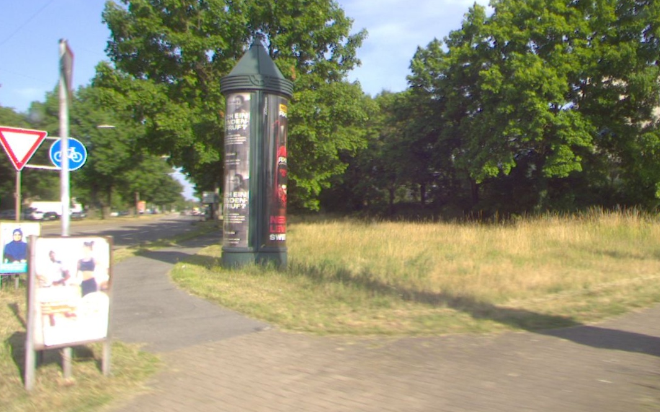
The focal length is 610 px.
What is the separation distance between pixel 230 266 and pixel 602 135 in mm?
23977

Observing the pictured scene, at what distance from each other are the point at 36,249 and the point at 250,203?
29.6 feet

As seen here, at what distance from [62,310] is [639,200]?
28829 mm

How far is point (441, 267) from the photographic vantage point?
12064mm

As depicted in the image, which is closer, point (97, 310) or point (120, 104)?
point (97, 310)

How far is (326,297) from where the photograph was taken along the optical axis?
1004cm

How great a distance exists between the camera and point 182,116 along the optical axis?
21.9 meters

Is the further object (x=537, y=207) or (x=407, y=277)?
(x=537, y=207)

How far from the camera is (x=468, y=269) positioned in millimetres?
11183

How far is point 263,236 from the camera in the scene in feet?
46.8

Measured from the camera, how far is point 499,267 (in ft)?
38.9

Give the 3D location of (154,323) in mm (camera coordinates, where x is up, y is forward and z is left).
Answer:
(-1506, 8520, 2309)

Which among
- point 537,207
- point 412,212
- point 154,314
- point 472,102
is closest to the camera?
point 154,314

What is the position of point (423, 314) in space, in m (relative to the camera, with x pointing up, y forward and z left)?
(-1.40, 8.03, -1.26)

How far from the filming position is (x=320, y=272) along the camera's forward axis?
1207 cm

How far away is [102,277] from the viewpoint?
18.7 feet

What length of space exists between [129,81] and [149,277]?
941 cm

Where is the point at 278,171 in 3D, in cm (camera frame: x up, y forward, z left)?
(77, 1448, 116)

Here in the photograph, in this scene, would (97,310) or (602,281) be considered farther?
(602,281)

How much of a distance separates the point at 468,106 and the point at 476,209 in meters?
6.23

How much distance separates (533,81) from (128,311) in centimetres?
2243

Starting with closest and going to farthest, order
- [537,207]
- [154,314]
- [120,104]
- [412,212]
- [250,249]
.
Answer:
[154,314]
[250,249]
[120,104]
[537,207]
[412,212]

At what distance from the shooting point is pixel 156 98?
22.4m
